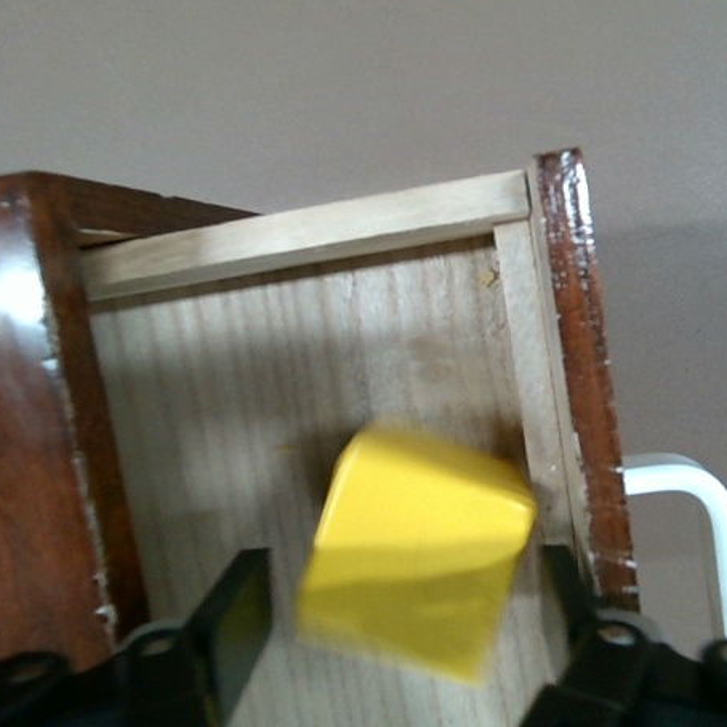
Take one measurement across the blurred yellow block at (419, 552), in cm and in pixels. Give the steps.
Real size ≈ 4.6 cm
Opposite edges: (320, 522), (513, 581)
Size in the image = √((513 - 320)² + (581 - 522)²) = 202 px
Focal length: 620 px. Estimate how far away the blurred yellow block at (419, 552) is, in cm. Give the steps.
Distance = focal length × real size / size in the image = 620 × 4.6 / 202 = 14.1 cm
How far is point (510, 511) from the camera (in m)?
0.14
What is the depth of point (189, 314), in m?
0.17
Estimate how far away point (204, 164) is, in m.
0.33
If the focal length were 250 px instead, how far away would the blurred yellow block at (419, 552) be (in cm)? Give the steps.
Distance = focal length × real size / size in the image = 250 × 4.6 / 202 = 5.7 cm
